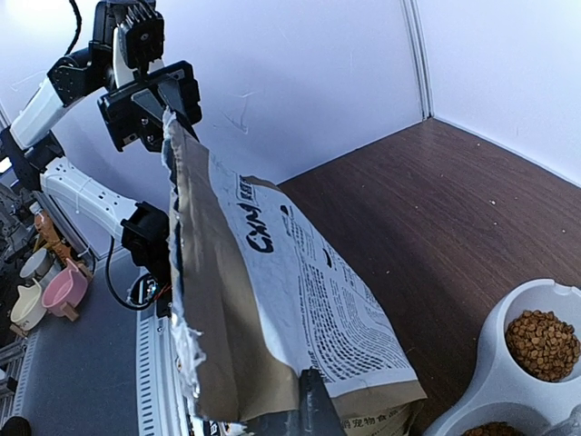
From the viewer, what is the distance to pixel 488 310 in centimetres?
32.4

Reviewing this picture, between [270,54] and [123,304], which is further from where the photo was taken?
[270,54]

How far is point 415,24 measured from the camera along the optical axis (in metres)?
0.666

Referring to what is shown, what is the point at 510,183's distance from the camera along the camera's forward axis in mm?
480

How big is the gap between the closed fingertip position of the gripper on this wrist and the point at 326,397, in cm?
2.2

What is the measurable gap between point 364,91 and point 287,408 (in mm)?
783

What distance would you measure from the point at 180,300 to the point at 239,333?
0.018 metres

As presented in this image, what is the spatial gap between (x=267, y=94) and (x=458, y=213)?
47.4 centimetres

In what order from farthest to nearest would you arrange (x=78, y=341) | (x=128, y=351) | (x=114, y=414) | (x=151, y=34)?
(x=78, y=341)
(x=128, y=351)
(x=114, y=414)
(x=151, y=34)

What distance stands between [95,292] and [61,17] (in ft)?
1.997

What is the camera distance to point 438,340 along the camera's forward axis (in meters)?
0.322

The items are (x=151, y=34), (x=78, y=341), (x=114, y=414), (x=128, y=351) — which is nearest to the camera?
(x=151, y=34)

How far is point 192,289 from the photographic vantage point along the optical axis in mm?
80

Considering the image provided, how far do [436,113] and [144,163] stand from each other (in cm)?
78.4

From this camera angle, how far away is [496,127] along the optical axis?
0.598 metres

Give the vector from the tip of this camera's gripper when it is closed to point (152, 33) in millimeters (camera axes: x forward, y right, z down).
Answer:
(111, -118, -204)

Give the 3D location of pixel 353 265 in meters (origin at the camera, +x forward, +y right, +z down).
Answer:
(0.459, 0.089, 0.076)

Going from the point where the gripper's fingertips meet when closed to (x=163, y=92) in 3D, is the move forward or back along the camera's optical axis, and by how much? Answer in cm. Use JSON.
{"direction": "forward", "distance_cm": 15.4}

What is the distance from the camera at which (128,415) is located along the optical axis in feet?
1.104

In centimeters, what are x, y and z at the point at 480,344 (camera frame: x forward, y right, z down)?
(27.4, 20.3, 14.1)

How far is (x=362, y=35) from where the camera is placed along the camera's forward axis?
2.172ft

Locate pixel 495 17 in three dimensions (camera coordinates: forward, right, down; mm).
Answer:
(447, 411, -406)

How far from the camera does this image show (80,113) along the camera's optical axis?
534mm

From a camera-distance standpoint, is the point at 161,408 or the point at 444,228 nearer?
the point at 161,408

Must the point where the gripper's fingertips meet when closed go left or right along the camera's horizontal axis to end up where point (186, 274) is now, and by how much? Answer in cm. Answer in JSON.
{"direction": "left", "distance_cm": 3.2}

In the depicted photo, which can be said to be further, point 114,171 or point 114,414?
point 114,171

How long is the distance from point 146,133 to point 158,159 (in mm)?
427
